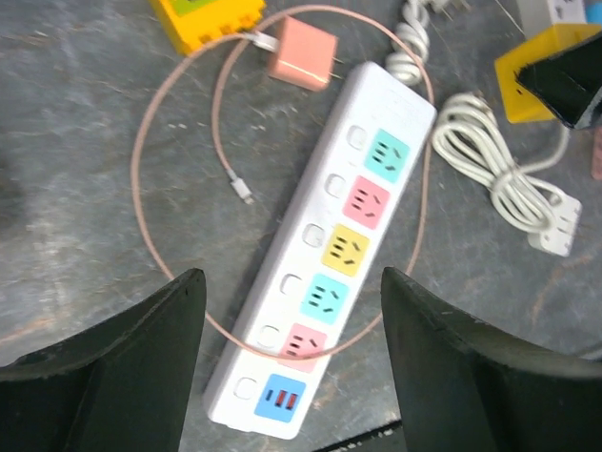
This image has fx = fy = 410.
**Which is farther away in this picture, the point at (72, 374) or the pink charger @ (302, 52)?**
pink charger @ (302, 52)

**Depth check: is the point at (52, 27) in front of the point at (33, 358) from the camera's point of view?**
No

**Give me the depth of the strip @ (290, 278). Report lengths in centimeters. A rough figure will do. Number only.**
31

**The point at (326, 128) — depth? Report lengths in centimeters. A rough figure will do. Number only.**
33

**What is the distance between the camera and the point at (467, 278)? Report lengths in centimeters. A rough figure will do. Number only.**
42

**Along the optical axis, what's the offset from the point at (492, 340) to the point at (213, 260)? Report lengths in centimeters. A rough figure will do. Number only.**
23

